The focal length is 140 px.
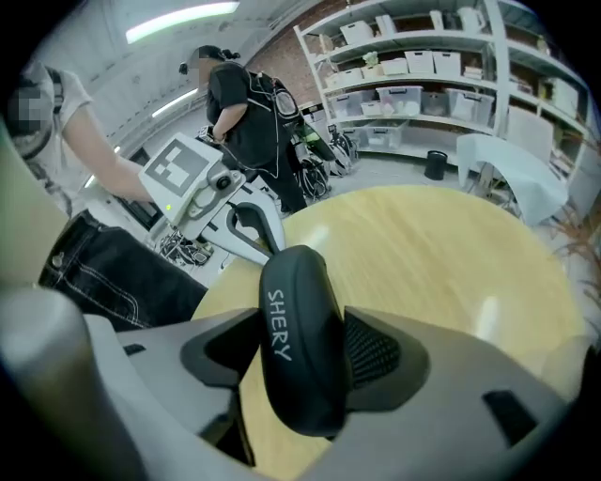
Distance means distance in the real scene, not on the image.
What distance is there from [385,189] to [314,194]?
122.5 cm

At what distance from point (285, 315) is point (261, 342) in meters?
0.03

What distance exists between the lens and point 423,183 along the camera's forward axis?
110.6 centimetres

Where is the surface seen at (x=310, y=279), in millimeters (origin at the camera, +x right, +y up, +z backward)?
(7, -30, -101)

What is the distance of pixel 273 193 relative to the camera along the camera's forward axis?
6.320 feet

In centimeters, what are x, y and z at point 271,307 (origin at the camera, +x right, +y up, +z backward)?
(-1.9, -4.7, -8.9)

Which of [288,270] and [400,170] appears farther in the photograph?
[400,170]

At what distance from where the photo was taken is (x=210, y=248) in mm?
1538

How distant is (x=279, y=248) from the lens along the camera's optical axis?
16.7 centimetres

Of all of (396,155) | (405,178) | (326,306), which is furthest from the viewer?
(396,155)

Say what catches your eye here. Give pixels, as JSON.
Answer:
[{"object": "black glasses case", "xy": [299, 337]}]

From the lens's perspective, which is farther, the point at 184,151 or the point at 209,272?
the point at 209,272

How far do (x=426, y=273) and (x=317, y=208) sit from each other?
0.19m

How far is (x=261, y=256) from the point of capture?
0.520 ft

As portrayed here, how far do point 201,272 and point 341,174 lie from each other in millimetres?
2025

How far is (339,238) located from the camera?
0.618 feet

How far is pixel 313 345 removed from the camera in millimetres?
77

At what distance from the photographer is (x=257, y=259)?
0.16 m
